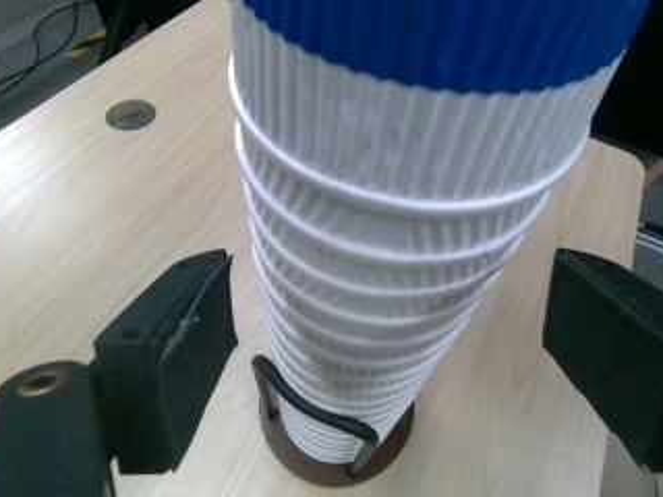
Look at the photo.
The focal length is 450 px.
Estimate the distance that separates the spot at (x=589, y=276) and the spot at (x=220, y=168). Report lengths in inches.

approx. 15.7 inches

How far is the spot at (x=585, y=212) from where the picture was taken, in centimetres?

approx. 44.5 centimetres

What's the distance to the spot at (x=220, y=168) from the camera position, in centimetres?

approx. 43.9 centimetres

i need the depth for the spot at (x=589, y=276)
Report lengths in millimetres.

approx. 79 millimetres

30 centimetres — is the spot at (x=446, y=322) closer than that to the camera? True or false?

true

